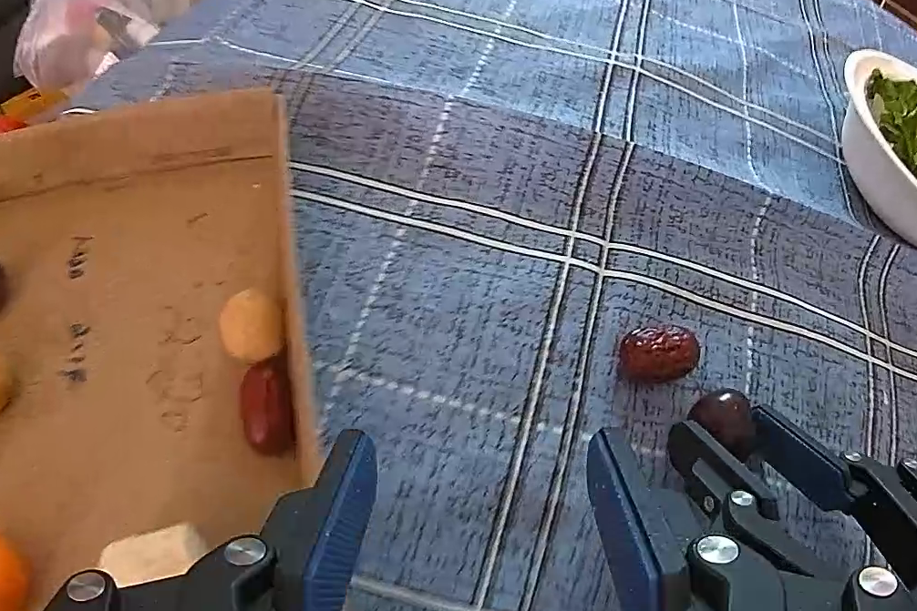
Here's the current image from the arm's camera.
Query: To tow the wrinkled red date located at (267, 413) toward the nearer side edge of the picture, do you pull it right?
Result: no
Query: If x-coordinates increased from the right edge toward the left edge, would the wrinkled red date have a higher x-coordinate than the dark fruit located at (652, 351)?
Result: yes
